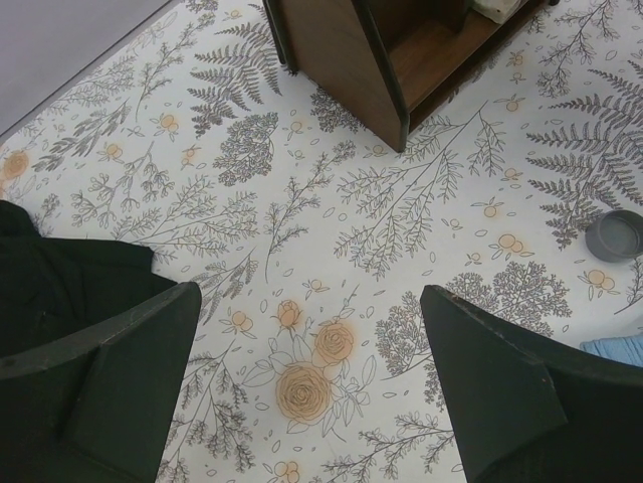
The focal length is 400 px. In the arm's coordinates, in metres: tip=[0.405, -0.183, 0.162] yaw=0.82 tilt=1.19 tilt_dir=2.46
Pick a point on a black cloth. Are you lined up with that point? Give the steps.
Black cloth: pixel (61, 286)
Spot straight below the gripper: (344, 329)
Gap right in the image ≈ -0.220 m
Gap up in the image ≈ 0.032 m
Image right, in the arm's axes = (cos(yaw), sin(yaw)) = (cos(0.82), sin(0.82)) = (0.682, 0.731)
Image up, in the arm's axes = (-sin(yaw), cos(yaw)) = (-0.731, 0.682)
Move = gap right * image right + gap up * image up = -0.220 * (0.682, 0.731) + 0.032 * (-0.731, 0.682) = (-0.173, -0.139) m
Goal = tip + move = (0.405, -0.183) + (-0.173, -0.139) = (0.232, -0.322) m
Length of the move = sqrt((-0.173)^2 + (-0.139)^2) = 0.222 m
Lined up (within 0.02 m)? 0.222 >= 0.02, so no
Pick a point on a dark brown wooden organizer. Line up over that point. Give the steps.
Dark brown wooden organizer: pixel (385, 85)
Spot straight below the gripper: (344, 329)
Gap right in the image ≈ 0.035 m
Gap up in the image ≈ 0.142 m
Image right, in the arm's axes = (cos(yaw), sin(yaw)) = (cos(0.82), sin(0.82)) = (0.682, 0.731)
Image up, in the arm's axes = (-sin(yaw), cos(yaw)) = (-0.731, 0.682)
Move = gap right * image right + gap up * image up = 0.035 * (0.682, 0.731) + 0.142 * (-0.731, 0.682) = (-0.080, 0.122) m
Goal = tip + move = (0.405, -0.183) + (-0.080, 0.122) = (0.325, -0.061) m
Length of the move = sqrt((-0.080)^2 + 0.122^2) = 0.146 m
Lined up before moving (within 0.02 m)? 0.146 >= 0.02, so no
